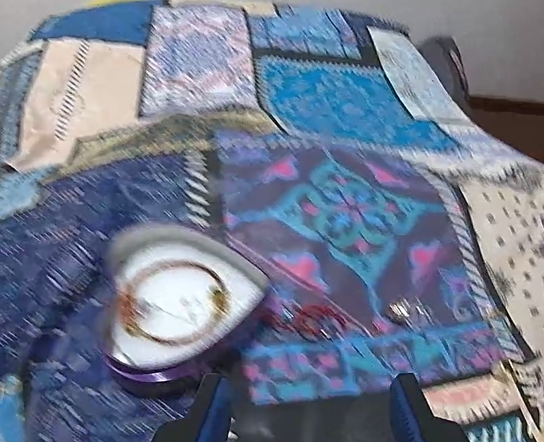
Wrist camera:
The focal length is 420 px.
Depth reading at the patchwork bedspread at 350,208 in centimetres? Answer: 30.6 cm
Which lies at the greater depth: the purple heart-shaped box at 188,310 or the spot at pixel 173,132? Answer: the spot at pixel 173,132
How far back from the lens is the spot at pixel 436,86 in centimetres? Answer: 69.6 cm
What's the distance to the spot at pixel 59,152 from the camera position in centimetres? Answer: 46.0 cm
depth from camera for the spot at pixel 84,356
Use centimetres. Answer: 22.2 cm
